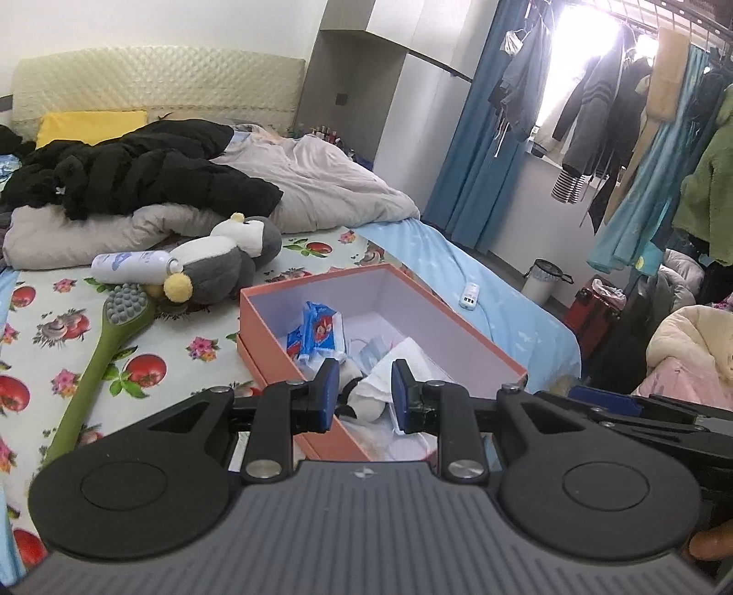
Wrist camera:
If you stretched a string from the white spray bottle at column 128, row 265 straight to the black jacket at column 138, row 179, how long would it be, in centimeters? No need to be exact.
~29 centimetres
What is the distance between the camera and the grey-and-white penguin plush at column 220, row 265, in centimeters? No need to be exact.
~56 centimetres
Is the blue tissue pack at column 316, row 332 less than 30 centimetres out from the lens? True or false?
false
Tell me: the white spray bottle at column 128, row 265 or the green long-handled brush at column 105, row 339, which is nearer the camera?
the green long-handled brush
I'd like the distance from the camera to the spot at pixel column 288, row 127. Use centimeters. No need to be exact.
~207 centimetres
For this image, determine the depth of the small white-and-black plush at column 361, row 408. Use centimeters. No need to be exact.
~46 centimetres
